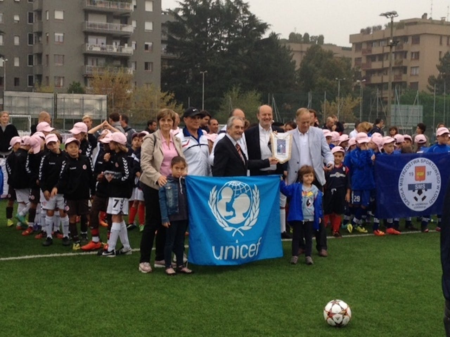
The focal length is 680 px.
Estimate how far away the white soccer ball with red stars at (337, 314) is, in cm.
648.4
